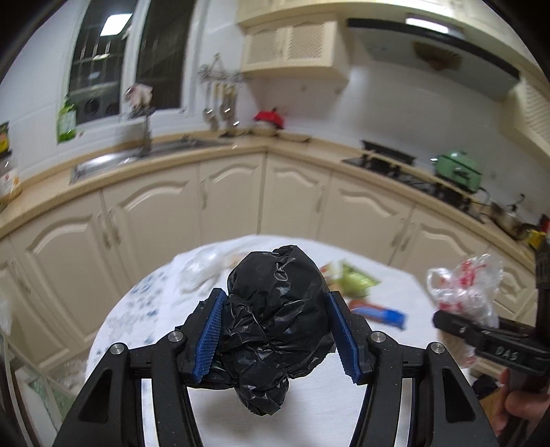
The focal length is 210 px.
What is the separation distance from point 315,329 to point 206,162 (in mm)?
892

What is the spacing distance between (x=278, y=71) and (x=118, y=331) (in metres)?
1.641

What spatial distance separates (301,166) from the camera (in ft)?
3.226

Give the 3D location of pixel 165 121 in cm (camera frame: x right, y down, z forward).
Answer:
(-70.4, -76.0, 107.4)

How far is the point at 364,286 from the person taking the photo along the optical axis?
28.6 centimetres

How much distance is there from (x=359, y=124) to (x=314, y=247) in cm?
119.5

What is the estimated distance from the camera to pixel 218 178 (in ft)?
3.019

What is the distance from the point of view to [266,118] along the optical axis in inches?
56.46

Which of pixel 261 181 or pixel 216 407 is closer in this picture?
pixel 216 407

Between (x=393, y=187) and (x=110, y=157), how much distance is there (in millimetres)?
1359

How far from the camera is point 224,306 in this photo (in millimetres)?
102

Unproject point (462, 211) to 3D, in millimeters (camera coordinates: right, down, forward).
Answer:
(678, -122, 599)

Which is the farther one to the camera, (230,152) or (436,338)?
(230,152)

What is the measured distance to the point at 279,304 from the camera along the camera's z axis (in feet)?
0.306

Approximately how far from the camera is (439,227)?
0.670 m

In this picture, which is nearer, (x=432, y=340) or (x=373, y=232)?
(x=432, y=340)

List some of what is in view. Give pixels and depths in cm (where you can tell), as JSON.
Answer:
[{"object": "crumpled black trash bag", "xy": [275, 320], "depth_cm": 9.2}, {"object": "white-covered round table", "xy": [395, 292], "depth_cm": 32.1}, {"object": "green pot", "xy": [457, 169], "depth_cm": 64.1}, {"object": "green wrapper", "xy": [354, 282], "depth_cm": 28.9}, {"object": "small clear bag", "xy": [203, 268]}, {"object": "tap", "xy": [144, 151], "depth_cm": 94.4}]

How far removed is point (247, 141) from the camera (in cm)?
112.1
